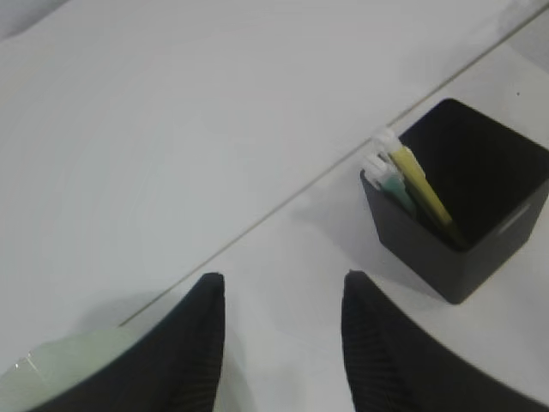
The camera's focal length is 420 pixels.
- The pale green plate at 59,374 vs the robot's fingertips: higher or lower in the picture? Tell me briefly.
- The pale green plate at 59,374 is lower in the picture.
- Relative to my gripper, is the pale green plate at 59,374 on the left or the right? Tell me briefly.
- From what I can see, left.
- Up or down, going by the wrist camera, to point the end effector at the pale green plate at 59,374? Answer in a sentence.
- Head down to aim at the pale green plate at 59,374.
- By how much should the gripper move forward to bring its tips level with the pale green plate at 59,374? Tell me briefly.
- Estimated 14 centimetres.
